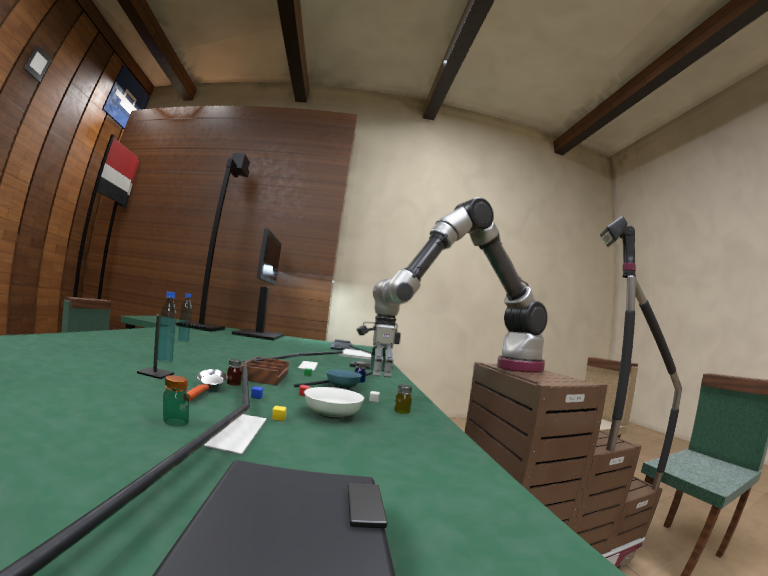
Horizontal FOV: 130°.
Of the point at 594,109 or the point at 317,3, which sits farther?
the point at 594,109

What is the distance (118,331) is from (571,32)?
3987 millimetres

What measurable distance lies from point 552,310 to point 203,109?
14.759 feet

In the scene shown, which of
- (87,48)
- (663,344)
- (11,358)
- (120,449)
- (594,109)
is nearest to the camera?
(120,449)

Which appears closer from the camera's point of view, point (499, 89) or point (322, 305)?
point (322, 305)

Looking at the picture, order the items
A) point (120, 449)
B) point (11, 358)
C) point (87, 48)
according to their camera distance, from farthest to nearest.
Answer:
1. point (87, 48)
2. point (11, 358)
3. point (120, 449)

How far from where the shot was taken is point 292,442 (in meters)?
0.583

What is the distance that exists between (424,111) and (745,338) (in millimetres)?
4108

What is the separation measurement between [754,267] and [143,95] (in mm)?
6918

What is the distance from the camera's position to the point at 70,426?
0.364 metres

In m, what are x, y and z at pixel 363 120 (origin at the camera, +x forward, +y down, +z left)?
(3.518, -1.898, 0.232)

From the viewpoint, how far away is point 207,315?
277.4 cm

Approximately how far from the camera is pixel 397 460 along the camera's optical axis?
563 mm

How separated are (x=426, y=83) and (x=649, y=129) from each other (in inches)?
113.80

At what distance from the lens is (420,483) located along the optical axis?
0.475m

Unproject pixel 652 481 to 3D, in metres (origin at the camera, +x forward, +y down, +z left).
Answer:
(0.997, 0.862, -1.196)

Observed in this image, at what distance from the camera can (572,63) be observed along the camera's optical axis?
2456 mm

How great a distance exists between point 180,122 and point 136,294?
1845mm

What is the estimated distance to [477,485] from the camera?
1.548ft

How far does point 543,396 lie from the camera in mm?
813

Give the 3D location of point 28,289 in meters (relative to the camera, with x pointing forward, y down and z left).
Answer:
(1.880, 0.014, 3.268)

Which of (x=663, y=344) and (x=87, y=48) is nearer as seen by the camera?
(x=663, y=344)

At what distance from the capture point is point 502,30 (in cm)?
229.5
